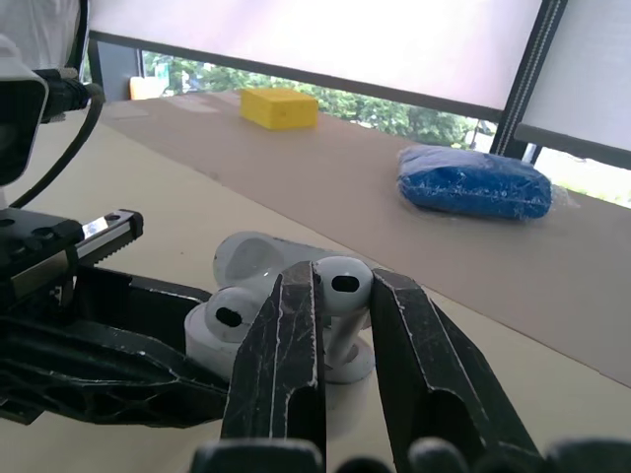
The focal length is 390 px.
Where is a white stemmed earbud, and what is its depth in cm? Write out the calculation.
Position in the image: (218, 324)
Opposite edges: (201, 363), (234, 286)
Size in pixels = sqrt((234 - 201)**2 + (363 - 286)**2) = 84 px
Physical size ~ 2.2 cm
Depth = focal length * physical size / size in pixels = 390 * 2.2 / 84 = 10.2 cm
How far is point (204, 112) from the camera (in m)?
0.667
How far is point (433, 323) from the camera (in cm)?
7.1
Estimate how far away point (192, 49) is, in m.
1.026
